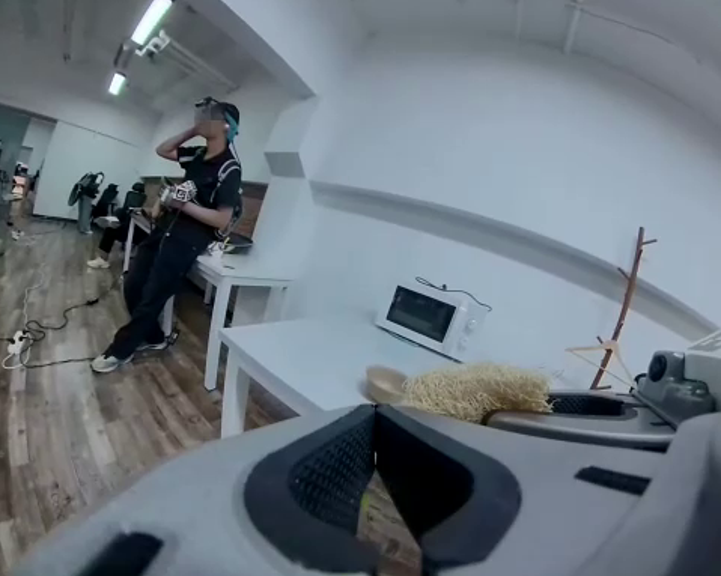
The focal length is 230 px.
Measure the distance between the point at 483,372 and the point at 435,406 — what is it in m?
0.035

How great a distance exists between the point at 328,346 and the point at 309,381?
8.20 inches

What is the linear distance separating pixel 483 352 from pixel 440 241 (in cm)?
73.7

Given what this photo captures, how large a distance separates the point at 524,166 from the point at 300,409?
5.035 feet

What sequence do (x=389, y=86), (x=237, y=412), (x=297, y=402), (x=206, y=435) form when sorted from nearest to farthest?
(x=297, y=402), (x=237, y=412), (x=206, y=435), (x=389, y=86)

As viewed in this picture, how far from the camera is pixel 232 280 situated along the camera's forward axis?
112.3 centimetres

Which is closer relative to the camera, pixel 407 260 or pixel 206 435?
pixel 206 435

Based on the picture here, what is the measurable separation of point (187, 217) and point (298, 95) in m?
1.286

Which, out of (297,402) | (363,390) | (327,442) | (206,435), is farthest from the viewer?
(206,435)

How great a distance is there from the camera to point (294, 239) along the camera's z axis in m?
1.727

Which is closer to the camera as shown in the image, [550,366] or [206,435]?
[206,435]

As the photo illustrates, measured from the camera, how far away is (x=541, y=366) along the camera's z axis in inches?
42.06

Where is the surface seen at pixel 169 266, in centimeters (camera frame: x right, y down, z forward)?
(-106.2, -12.3, 106.2)

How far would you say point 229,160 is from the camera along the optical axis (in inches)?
43.60

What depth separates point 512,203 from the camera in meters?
1.057

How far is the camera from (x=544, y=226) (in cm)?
98.3

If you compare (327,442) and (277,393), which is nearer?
(327,442)

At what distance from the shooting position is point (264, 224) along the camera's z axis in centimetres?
177.4

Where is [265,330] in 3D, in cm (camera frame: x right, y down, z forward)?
(-26.8, 11.8, 61.2)

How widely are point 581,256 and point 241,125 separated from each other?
340.5 cm

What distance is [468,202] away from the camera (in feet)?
3.800

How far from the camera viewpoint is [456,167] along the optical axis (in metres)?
1.189

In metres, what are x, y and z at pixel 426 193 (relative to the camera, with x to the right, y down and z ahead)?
(0.388, -0.567, 1.261)
